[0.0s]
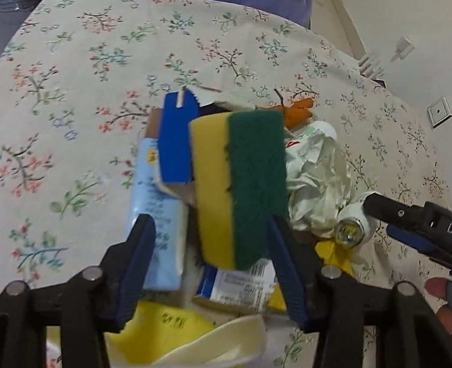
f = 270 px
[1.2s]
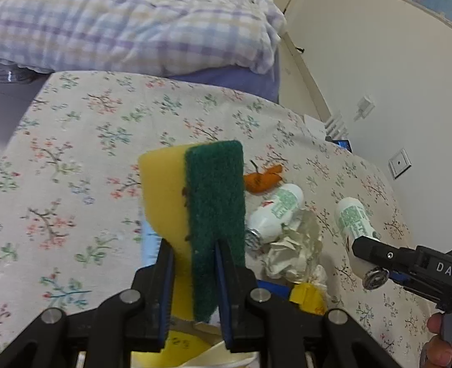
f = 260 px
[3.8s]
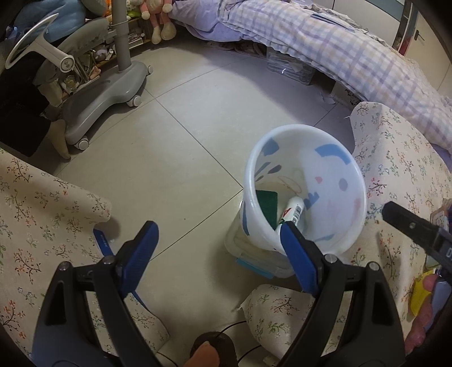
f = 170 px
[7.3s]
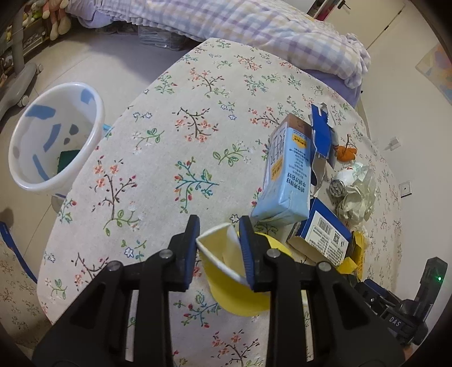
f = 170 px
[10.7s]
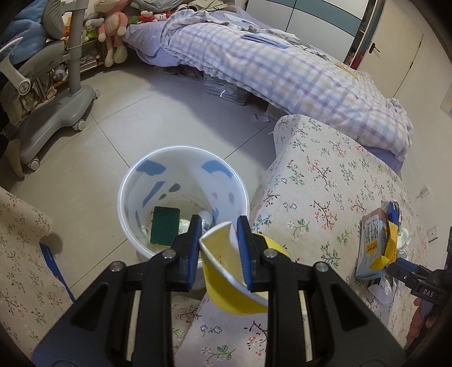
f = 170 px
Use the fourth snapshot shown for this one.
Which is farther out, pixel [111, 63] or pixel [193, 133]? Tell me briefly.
Pixel [111, 63].
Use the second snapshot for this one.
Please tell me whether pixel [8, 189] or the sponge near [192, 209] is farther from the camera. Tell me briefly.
Pixel [8, 189], I'd say.
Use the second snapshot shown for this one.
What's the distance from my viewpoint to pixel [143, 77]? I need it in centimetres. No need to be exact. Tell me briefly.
Roughly 37 centimetres.
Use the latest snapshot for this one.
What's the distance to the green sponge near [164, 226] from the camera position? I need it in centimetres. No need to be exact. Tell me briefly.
About 34 centimetres from the camera.
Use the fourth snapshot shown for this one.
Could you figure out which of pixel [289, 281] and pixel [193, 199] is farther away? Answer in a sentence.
Pixel [193, 199] is further.
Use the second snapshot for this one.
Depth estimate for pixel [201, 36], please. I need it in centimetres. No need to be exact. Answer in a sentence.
The depth is 38 centimetres.
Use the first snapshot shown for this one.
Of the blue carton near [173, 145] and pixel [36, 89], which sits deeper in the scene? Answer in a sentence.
Pixel [36, 89] sits farther back.
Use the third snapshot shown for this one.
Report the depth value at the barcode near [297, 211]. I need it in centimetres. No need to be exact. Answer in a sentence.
It's 32 centimetres away.
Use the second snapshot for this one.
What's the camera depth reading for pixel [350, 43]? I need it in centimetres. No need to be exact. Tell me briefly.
About 131 centimetres.
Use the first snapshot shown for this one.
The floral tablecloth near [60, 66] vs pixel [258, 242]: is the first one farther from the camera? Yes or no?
Yes.
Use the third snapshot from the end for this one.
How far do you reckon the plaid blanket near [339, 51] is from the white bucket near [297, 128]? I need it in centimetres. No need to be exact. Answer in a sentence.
I get 45 centimetres.
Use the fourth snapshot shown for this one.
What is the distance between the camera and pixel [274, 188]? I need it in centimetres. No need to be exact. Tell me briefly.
Maybe 14 centimetres.
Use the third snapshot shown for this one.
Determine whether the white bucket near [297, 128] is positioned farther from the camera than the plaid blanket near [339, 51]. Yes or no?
No.
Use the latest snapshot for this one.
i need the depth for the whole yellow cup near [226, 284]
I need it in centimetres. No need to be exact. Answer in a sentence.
It's roughly 10 centimetres from the lens.
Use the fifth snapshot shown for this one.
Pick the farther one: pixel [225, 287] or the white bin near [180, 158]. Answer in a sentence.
I think the white bin near [180, 158].
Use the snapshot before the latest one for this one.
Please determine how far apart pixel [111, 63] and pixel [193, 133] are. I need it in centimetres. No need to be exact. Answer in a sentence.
The distance is about 81 centimetres.
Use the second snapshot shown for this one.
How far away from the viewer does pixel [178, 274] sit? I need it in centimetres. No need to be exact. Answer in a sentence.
I'd say 11 centimetres.
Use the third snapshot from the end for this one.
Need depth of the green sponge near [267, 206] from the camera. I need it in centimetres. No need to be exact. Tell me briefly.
Roughly 33 centimetres.
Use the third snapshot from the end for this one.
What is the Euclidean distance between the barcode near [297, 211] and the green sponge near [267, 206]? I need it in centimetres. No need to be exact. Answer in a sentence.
I get 6 centimetres.
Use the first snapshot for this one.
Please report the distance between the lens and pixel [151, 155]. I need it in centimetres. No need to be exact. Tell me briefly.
Around 16 centimetres.
